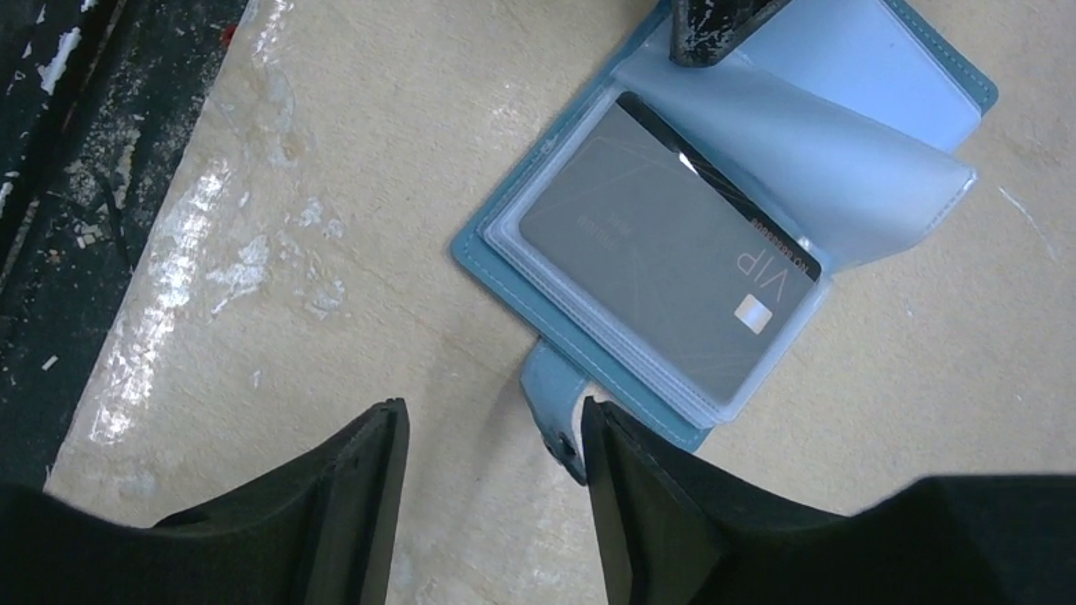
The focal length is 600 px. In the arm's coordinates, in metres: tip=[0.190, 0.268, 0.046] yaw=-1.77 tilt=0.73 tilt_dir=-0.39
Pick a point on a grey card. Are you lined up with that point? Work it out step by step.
Grey card: pixel (640, 223)
Where the gripper would land if lowered vertically: (472, 394)
Error right in the image ≈ 0.050 m
Error up in the image ≈ 0.052 m
Image right, in the arm's axes = (cos(yaw), sin(yaw)) = (cos(-1.77), sin(-1.77)) = (-0.198, -0.980)
Image up, in the arm's axes = (-sin(yaw), cos(yaw)) = (0.980, -0.198)
Move = error right · image right + error up · image up = 0.050 · (-0.198, -0.980) + 0.052 · (0.980, -0.198) = (0.041, -0.059) m
Goal = tip + move = (0.190, 0.268) + (0.041, -0.059) = (0.231, 0.209) m
Length of the move = √(0.041² + (-0.059)²) = 0.072 m
Lined up (within 0.02 m)? 0.072 ≥ 0.02, so no
